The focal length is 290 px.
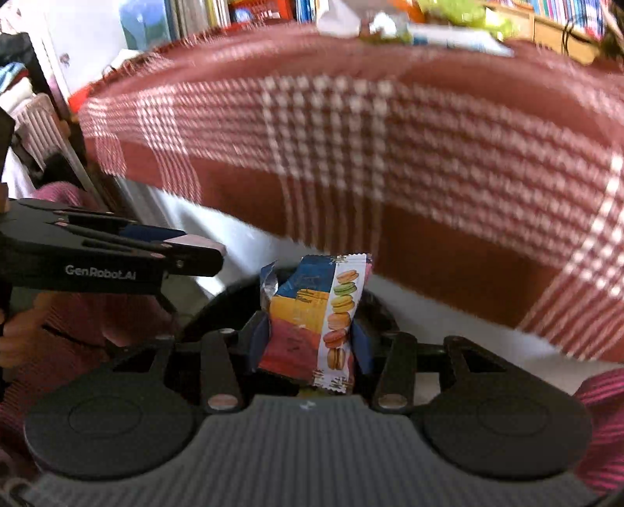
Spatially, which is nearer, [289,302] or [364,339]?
[364,339]

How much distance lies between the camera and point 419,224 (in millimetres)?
167

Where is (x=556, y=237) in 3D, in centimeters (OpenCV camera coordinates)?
(12.9, -0.6, 11.0)

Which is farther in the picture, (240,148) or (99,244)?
(240,148)

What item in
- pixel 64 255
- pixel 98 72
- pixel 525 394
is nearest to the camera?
pixel 525 394

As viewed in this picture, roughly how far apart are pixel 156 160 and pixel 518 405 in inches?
15.60

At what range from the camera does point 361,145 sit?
156 millimetres

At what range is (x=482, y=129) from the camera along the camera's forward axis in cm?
11.0

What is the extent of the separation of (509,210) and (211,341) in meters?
0.146

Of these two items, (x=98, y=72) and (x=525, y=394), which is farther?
(x=98, y=72)

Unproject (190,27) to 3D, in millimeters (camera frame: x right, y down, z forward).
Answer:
(-324, -604, 577)

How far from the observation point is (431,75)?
12.5 centimetres

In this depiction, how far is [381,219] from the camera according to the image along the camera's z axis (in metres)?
0.185

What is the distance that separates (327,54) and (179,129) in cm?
15.6

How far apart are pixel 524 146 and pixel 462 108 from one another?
0.114 feet

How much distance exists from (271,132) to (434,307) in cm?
23.7

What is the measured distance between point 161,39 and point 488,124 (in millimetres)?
780

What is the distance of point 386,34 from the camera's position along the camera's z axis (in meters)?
0.233

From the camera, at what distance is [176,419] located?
0.155 ft

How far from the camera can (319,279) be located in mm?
140

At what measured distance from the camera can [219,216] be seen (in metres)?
0.452

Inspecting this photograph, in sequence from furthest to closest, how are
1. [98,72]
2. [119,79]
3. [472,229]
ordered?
1. [98,72]
2. [119,79]
3. [472,229]

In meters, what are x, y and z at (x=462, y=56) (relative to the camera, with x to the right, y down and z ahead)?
(0.124, -0.155, 0.172)
